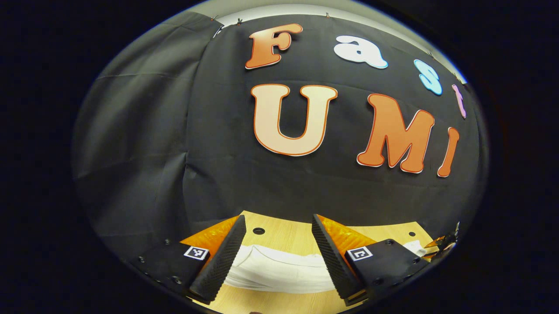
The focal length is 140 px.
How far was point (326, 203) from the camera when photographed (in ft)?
1.938

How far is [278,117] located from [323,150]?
22.8 cm

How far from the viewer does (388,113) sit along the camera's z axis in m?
0.384

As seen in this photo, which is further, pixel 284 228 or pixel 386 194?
pixel 284 228

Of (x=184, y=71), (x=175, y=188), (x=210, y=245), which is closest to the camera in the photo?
(x=210, y=245)

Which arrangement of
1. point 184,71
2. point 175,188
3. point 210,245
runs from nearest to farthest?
point 210,245 < point 184,71 < point 175,188

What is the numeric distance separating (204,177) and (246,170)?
0.725 feet

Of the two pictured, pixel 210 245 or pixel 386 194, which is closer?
pixel 210 245

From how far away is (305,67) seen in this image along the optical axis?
0.428 metres

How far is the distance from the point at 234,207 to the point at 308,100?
707mm

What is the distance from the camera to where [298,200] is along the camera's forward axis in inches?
24.64

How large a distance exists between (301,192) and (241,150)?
13.74 inches

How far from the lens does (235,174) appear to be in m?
0.680

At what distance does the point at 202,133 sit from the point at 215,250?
592mm

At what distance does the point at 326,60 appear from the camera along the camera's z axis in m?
0.386

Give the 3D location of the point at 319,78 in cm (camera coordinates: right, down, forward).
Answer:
(15.2, -35.2, 43.1)

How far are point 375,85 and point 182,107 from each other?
803 millimetres

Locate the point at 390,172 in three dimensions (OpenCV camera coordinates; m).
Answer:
(0.473, 0.063, 0.455)

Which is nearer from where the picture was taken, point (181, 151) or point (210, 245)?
point (210, 245)

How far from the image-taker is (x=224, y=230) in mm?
109

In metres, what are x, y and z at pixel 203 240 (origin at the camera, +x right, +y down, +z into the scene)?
(-0.063, 0.077, 0.086)

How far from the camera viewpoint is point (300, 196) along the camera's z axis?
0.615 m

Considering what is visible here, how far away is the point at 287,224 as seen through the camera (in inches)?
26.02
